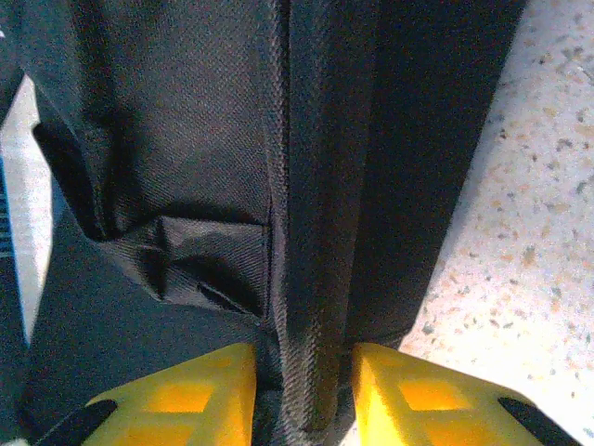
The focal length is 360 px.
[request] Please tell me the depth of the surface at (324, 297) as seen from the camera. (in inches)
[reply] 3.1 inches
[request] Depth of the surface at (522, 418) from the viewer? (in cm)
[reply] 5.7 centimetres
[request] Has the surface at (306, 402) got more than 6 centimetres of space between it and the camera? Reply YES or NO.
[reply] YES
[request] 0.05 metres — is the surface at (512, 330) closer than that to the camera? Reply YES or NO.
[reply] NO
